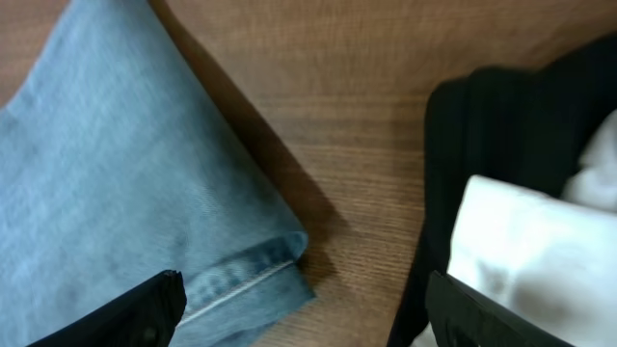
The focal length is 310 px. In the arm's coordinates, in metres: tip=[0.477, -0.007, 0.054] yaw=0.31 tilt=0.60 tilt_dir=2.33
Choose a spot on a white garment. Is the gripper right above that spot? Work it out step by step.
White garment: pixel (534, 256)
Going straight down, the gripper lands at: (342, 255)
Error right in the picture: about 0.069 m
Error up in the picture: about 0.008 m
Picture right, in the arm's axes = (cos(yaw), sin(yaw)) = (cos(0.31), sin(0.31)) = (0.952, 0.305)
Picture up, in the arm's axes = (-sin(yaw), cos(yaw)) = (-0.305, 0.952)
Move = error right * picture right + error up * picture up = 0.069 * (0.952, 0.305) + 0.008 * (-0.305, 0.952) = (0.063, 0.029) m
Goal = tip + move = (0.477, -0.007) + (0.063, 0.029) = (0.540, 0.022) m
Length of the move = sqrt(0.063^2 + 0.029^2) = 0.069 m
Lined up (within 0.02 m)? 0.069 >= 0.02, so no
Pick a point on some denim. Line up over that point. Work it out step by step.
Denim: pixel (140, 197)
Going straight down, the gripper lands at: (342, 255)
Error right in the picture: about -0.104 m
Error up in the picture: about 0.029 m
Picture right, in the arm's axes = (cos(yaw), sin(yaw)) = (cos(0.31), sin(0.31)) = (0.952, 0.305)
Picture up, in the arm's axes = (-sin(yaw), cos(yaw)) = (-0.305, 0.952)
Move = error right * picture right + error up * picture up = -0.104 * (0.952, 0.305) + 0.029 * (-0.305, 0.952) = (-0.108, -0.004) m
Goal = tip + move = (0.477, -0.007) + (-0.108, -0.004) = (0.369, -0.011) m
Length of the move = sqrt((-0.108)^2 + (-0.004)^2) = 0.108 m
Lined up to begin with (within 0.02 m)? 0.108 >= 0.02, so no
